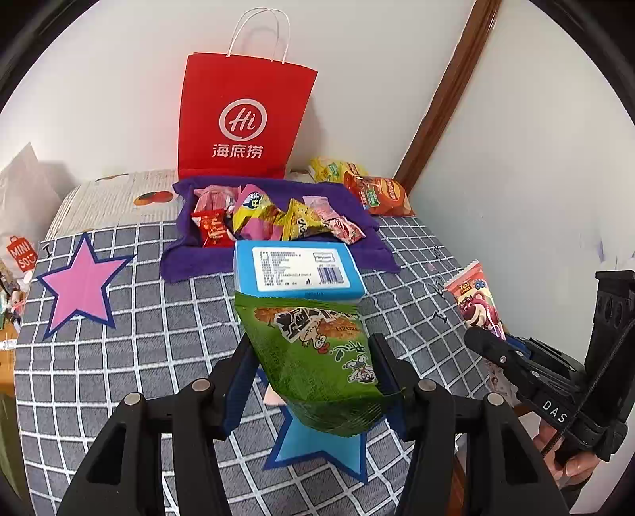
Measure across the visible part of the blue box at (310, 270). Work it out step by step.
Physical span ≈ 16.1 cm
Edge pixels: (233, 269), (359, 272)
Apparent span = sqrt((359 - 233)^2 + (272 - 269)^2) = 126 px
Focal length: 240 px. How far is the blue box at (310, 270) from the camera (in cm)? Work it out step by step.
Depth = focal length * physical span / apparent span = 240 * 16.1 / 126 = 30.7 cm
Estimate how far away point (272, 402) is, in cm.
22.9
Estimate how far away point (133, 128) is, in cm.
34.1
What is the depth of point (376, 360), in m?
0.090
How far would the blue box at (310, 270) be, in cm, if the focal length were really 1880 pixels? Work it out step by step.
Depth = focal length * physical span / apparent span = 1880 * 16.1 / 126 = 240.2 cm
